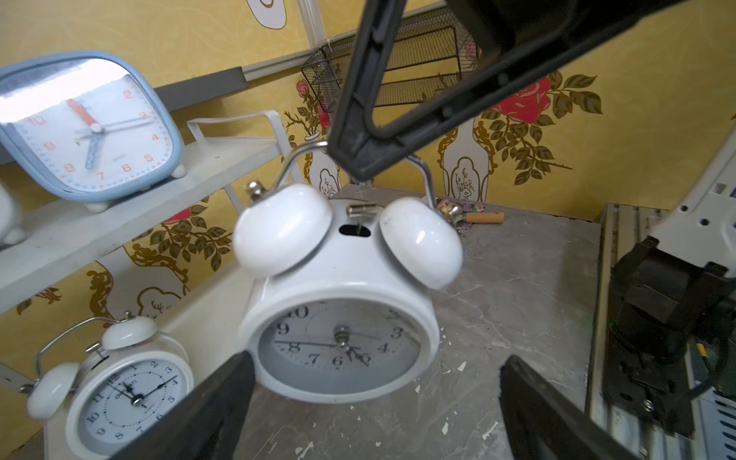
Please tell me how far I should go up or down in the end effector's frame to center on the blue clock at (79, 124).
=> 6.4 cm up
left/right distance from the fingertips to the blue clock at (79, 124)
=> 20.9 cm left
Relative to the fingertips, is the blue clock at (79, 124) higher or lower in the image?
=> higher
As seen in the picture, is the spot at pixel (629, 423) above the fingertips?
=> no
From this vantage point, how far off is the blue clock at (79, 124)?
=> 18.4 cm
